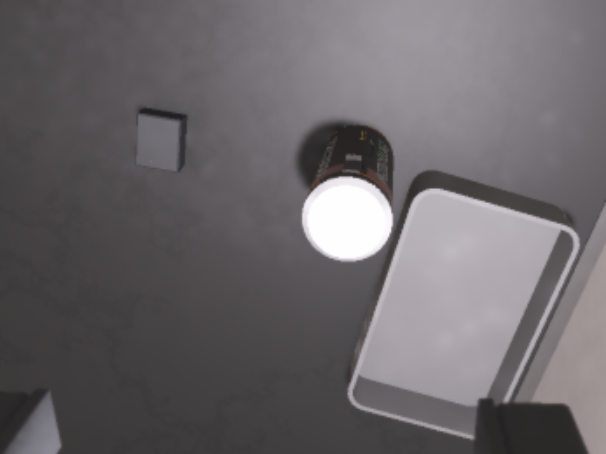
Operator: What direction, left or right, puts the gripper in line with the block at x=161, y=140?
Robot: Left, that's it.
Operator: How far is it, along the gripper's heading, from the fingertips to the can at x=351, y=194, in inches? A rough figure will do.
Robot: 12 inches in the pointing direction.
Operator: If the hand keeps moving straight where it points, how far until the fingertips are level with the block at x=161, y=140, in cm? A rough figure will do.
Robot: 41 centimeters in the pointing direction.
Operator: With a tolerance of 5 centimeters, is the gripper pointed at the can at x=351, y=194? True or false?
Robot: False
